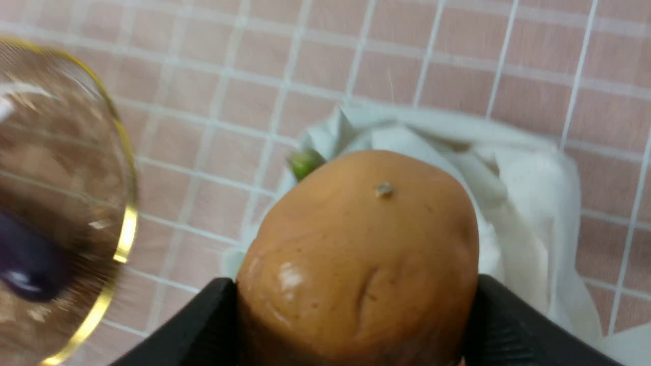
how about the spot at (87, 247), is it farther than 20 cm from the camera yes
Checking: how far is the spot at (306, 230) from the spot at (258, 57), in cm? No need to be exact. 30 cm
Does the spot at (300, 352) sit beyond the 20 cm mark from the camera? no
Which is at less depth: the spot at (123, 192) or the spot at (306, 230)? the spot at (306, 230)
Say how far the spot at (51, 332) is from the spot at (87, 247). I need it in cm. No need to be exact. 7 cm
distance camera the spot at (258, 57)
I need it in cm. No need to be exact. 37 cm
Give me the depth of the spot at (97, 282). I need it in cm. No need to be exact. 36 cm
